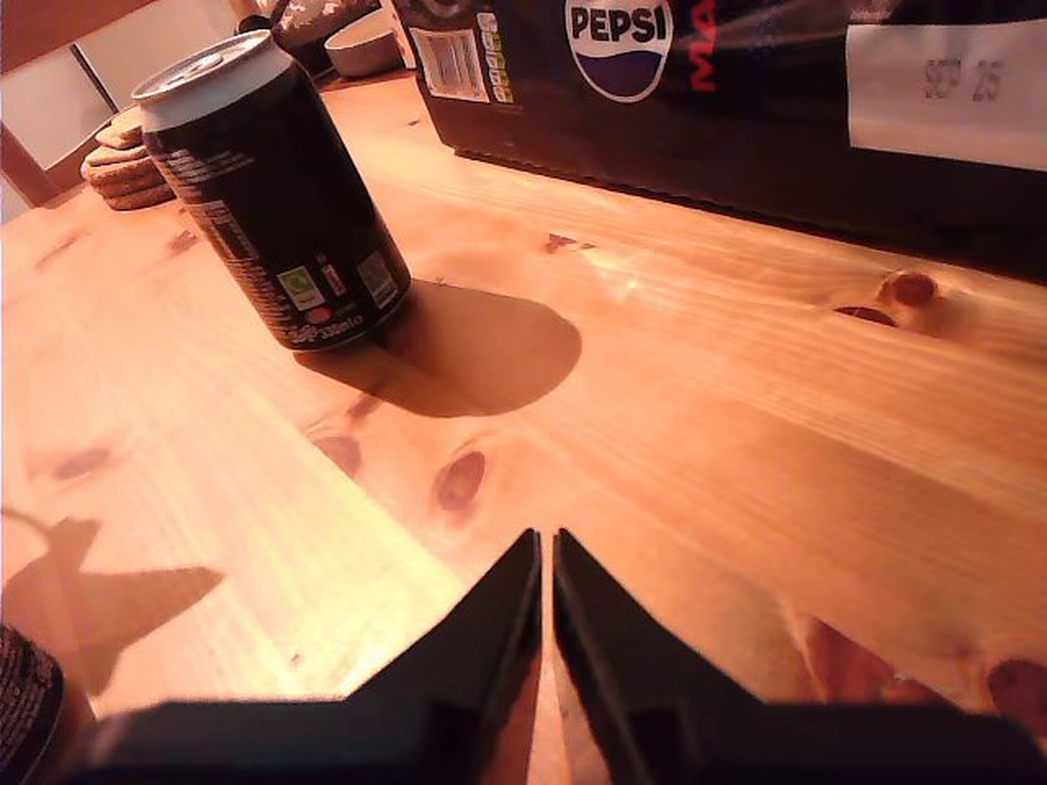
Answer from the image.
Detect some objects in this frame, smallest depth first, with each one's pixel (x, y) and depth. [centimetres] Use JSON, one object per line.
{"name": "black Pepsi box", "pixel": [877, 118], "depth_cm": 21.8}
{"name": "black soda can", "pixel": [239, 131], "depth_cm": 25.2}
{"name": "stack of coasters", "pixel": [121, 170], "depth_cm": 57.4}
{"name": "white bowl", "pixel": [367, 46], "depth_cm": 63.0}

